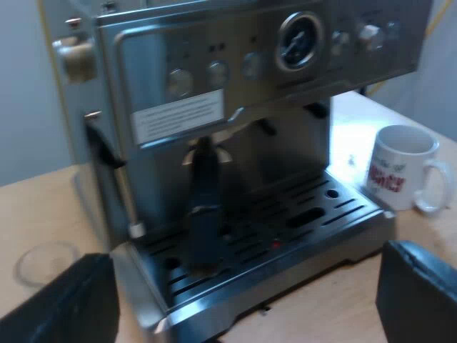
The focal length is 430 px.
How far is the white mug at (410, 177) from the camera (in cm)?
59.3
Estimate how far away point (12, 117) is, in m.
0.899
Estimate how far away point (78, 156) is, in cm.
50.8
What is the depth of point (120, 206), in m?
0.449
